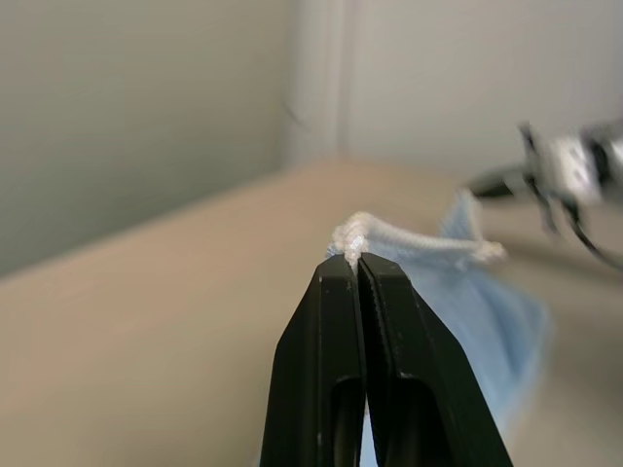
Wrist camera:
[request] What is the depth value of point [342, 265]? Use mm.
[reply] 84 mm
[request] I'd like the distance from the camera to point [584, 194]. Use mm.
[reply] 350 mm
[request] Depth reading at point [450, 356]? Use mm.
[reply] 63 mm
